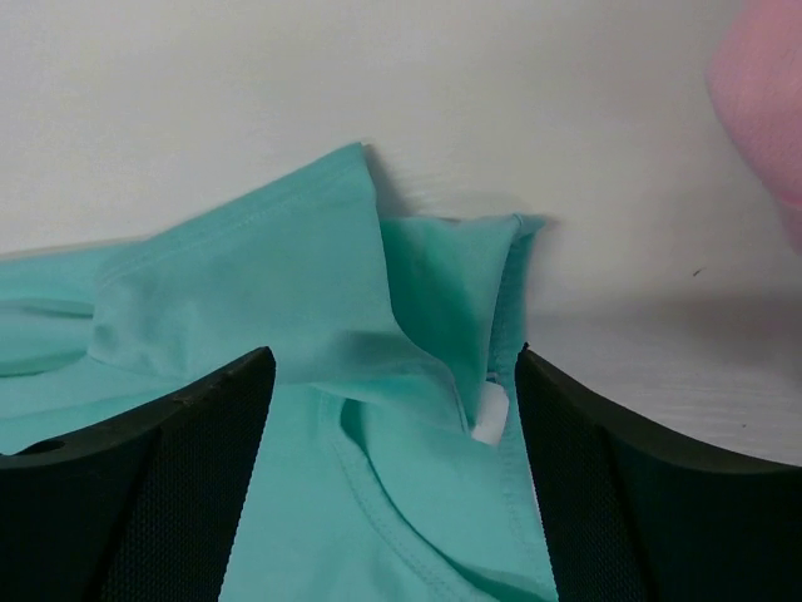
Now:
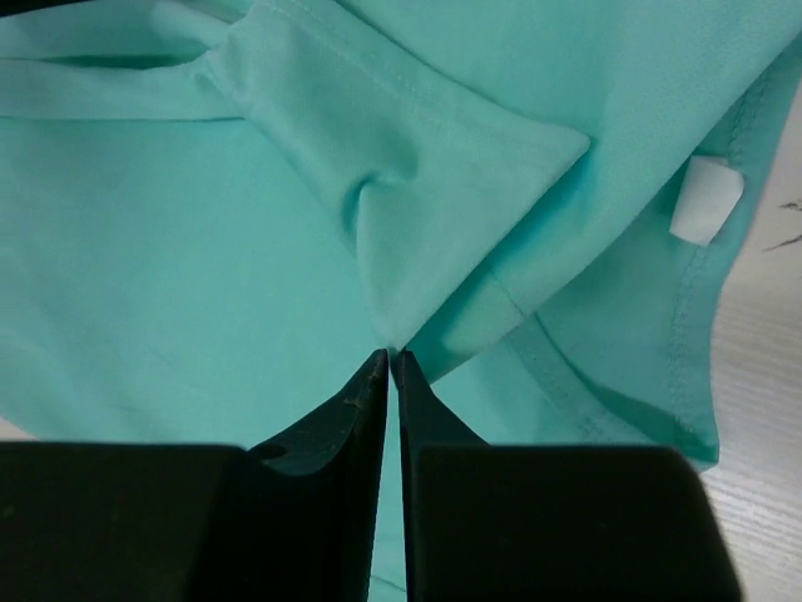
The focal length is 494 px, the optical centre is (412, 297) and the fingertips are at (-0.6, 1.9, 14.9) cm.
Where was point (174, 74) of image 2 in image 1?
[62, 374]
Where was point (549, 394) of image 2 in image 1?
[429, 584]
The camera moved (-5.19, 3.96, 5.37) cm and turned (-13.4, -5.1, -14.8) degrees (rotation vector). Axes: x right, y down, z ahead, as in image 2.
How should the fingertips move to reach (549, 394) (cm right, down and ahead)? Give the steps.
Same point in image 1: (429, 584)
Lens distortion: small
With the camera's turn undone = (429, 584) rotated by (13.4, 5.1, 14.8) degrees = (416, 448)
Parallax in x = 416 − 549 = -133 px
Pixels from centre = 416 − 412 = 4 px
Depth = (focal length × move right − pixels from centre × move ahead) / parallax = (494 × (-5.19) − 4 × 5.37) / (-133) = (-2563.86 − 21.48) / (-133) = -2585.34 / (-133) = 19.4 cm
Right of the camera = (x − centre x) × depth / focal length = (549 − 412) × 19.4 / 494 = 5.4 cm
Down from the camera = (y − centre y) × depth / focal length = (394 − 297) × 19.4 / 494 = 3.8 cm
Offset = (right, down, depth) − fingertips = (5.4, 3.8, 19.4) − (-0.6, 1.9, 14.9) = (6.0, 1.9, 4.5) cm
Between the fingers? no
